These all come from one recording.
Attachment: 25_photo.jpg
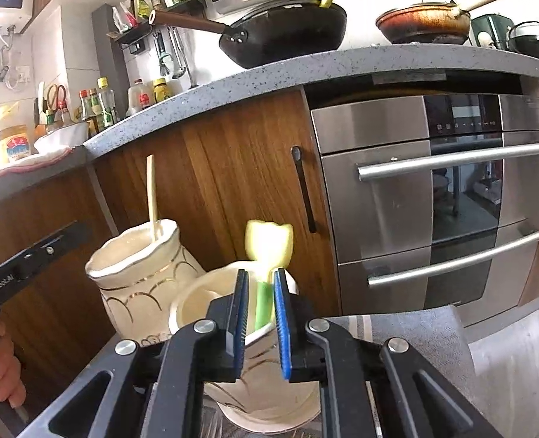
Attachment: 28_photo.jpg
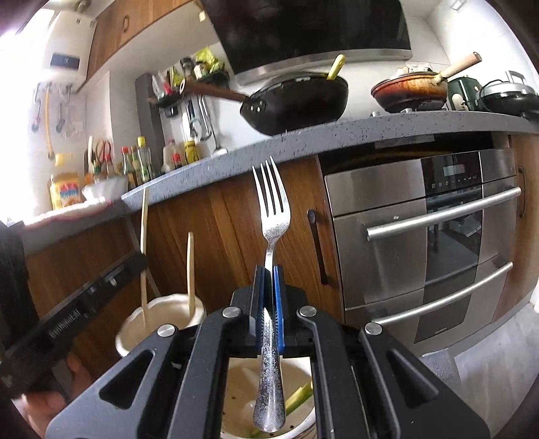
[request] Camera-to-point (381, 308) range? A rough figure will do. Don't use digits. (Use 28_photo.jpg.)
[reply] Thirty-nine centimetres.
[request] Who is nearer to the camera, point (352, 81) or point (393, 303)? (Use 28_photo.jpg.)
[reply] Point (393, 303).
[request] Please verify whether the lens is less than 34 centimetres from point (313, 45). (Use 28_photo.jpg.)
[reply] Nope.
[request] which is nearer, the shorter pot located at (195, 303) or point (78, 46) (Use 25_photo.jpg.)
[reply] The shorter pot located at (195, 303).
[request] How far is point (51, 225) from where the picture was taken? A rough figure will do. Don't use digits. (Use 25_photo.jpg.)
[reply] Thirty-five centimetres.
